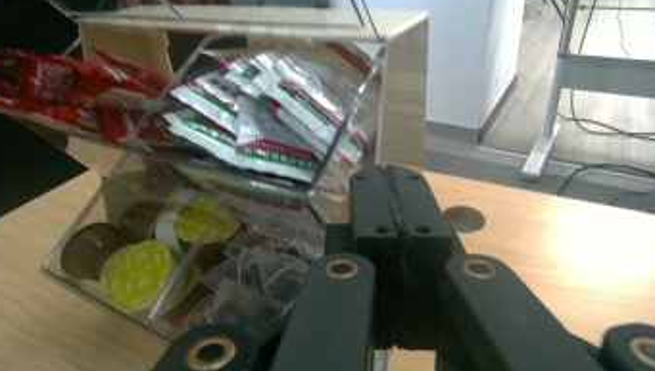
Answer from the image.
<question>Could you estimate how far the point at (534, 77) is from the camera? I need it in m. Round it.</question>
<answer>2.5 m.</answer>
<question>Is the point at (104, 354) nearer to the point the photo was taken from than the point at (565, 193)? Yes or no?</question>
<answer>Yes.</answer>
<question>How far back from the lens is the point at (519, 245)? I need it in m. Round it.</question>
<answer>0.4 m.</answer>
<question>What's the depth to the point at (440, 54)? I need it in m. Round it.</question>
<answer>1.7 m.</answer>
<question>Say the depth of the point at (619, 223). I need it in m. Round it.</question>
<answer>0.4 m.</answer>
<question>What is the depth value of the point at (458, 27)? I need it in m. Round it.</question>
<answer>1.7 m.</answer>
